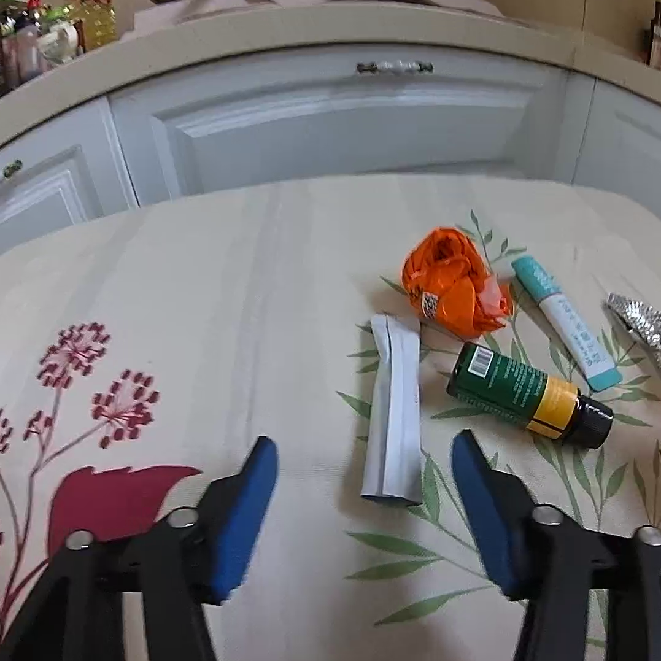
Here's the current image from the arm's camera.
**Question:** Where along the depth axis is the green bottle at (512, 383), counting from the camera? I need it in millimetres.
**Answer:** 133

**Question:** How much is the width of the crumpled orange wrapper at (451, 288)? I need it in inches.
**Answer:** 1.6

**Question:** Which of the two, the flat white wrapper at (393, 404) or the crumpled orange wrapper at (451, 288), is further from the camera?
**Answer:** crumpled orange wrapper

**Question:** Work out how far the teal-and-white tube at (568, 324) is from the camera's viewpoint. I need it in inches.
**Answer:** 6.9

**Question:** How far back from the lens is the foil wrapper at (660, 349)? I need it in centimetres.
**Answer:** 15.8

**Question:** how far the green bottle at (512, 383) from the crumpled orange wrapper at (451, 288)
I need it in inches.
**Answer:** 2.1

